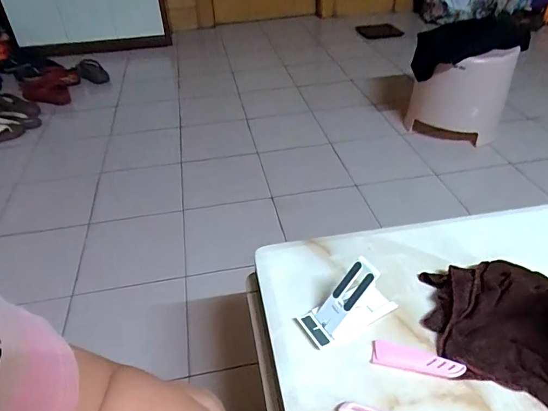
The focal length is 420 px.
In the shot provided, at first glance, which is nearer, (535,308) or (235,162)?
(535,308)

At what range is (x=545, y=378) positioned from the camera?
1.451ft

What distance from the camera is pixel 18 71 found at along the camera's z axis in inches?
81.02

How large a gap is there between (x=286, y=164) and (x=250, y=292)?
3.563 ft

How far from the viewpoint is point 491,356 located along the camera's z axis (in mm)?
466

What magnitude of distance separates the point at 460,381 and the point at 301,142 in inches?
50.43

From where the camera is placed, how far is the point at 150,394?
0.980 feet

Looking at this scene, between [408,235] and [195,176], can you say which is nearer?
[408,235]

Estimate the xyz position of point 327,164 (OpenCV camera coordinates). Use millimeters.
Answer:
(205, -156, 1612)

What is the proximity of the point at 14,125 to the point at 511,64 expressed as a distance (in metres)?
1.97

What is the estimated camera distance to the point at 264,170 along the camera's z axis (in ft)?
5.60

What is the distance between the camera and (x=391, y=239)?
24.50 inches

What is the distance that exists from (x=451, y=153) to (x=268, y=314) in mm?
1384

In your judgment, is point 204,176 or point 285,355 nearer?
point 285,355

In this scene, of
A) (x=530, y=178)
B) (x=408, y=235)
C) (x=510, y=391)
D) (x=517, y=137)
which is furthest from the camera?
(x=517, y=137)

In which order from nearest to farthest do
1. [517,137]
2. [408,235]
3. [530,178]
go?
[408,235] → [530,178] → [517,137]

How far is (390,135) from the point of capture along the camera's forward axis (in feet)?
5.55

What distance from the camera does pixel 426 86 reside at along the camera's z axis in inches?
64.74

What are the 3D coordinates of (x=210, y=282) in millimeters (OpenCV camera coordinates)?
(-171, 208, 1132)

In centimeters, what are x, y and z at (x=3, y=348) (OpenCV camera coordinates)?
(-14.0, 7.4, 21.6)

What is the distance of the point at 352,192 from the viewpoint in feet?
4.90

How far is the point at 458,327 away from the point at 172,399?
1.127 feet

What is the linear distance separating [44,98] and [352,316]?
2.03 m
